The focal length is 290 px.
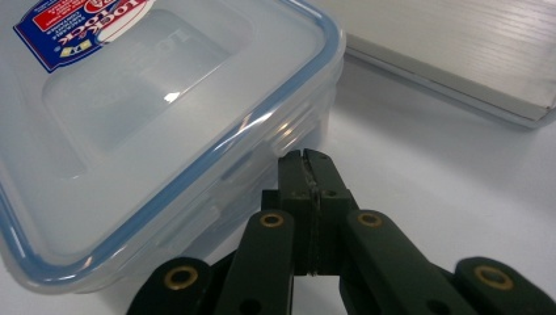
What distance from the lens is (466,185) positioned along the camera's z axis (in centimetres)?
13.5

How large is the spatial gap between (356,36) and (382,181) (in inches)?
3.37

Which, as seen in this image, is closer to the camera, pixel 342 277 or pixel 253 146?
pixel 342 277

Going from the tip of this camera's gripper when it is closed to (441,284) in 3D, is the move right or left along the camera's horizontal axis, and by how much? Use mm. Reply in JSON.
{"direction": "right", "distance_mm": 20}

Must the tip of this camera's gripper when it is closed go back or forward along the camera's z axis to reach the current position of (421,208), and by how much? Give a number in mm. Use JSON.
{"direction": "forward", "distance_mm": 21}

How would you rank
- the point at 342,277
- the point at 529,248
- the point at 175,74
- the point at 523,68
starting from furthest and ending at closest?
1. the point at 175,74
2. the point at 523,68
3. the point at 529,248
4. the point at 342,277

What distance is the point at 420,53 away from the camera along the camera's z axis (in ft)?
0.501

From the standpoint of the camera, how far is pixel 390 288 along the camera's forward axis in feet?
0.161

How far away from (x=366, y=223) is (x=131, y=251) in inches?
2.59

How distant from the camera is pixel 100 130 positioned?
17.4 centimetres

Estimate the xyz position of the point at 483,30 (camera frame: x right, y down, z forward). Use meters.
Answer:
(0.112, -0.069, 0.154)

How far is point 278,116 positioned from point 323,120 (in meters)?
0.064

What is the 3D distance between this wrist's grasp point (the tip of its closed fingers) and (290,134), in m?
0.019

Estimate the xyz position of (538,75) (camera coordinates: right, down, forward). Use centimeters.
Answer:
(12.6, -3.9, 13.7)

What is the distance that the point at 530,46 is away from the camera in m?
0.145

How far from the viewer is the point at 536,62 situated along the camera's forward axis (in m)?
0.140

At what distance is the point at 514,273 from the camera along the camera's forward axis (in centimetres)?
5.4

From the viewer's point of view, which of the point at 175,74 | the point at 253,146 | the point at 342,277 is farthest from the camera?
the point at 175,74

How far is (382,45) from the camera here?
15.9cm

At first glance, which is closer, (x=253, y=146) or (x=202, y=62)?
(x=253, y=146)

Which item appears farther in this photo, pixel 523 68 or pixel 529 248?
pixel 523 68

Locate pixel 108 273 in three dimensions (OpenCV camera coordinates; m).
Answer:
(-0.048, 0.033, 0.080)

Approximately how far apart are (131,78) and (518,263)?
0.230 meters

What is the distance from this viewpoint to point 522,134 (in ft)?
0.462

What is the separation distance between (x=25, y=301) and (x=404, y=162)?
0.658ft

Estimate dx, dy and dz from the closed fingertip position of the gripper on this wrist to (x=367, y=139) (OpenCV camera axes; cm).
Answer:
(3.9, -1.6, 4.0)
